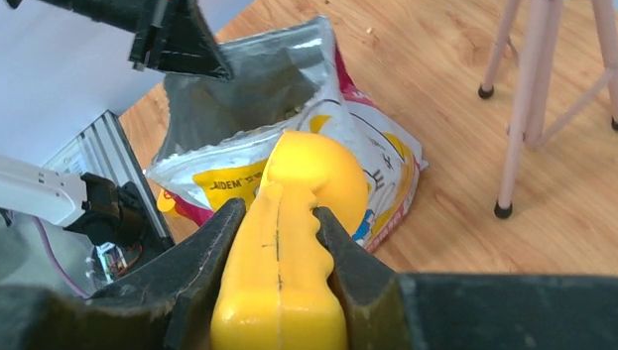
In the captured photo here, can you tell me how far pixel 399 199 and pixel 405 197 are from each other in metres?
0.02

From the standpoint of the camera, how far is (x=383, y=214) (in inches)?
18.12

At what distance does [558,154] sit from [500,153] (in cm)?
6.6

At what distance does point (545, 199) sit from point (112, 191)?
1.957 ft

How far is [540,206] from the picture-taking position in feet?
1.69

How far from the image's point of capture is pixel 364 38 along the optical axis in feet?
2.33

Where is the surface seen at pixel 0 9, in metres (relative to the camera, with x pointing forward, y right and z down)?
(0.655, -0.496, -0.266)

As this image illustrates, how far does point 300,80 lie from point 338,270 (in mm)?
387

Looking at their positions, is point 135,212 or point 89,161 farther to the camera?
point 89,161

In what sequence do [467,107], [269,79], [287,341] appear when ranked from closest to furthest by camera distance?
1. [287,341]
2. [269,79]
3. [467,107]

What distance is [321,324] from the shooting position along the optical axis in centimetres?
7.1

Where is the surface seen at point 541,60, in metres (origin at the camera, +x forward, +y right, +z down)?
(0.347, 0.189, -0.093)

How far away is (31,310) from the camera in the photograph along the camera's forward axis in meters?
0.03

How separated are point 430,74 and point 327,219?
56.5cm

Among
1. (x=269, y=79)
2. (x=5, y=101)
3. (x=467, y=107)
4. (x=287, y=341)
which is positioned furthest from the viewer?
(x=5, y=101)

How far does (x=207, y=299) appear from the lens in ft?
0.27

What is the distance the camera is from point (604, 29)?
0.36m

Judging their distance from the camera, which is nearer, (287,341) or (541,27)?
(287,341)

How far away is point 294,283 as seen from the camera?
7.7 centimetres

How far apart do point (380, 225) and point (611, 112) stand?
29.5 centimetres

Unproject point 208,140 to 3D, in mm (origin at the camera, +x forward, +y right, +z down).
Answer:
(452, -107, -37)

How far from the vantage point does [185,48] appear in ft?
1.30

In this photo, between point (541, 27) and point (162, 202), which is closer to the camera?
point (541, 27)
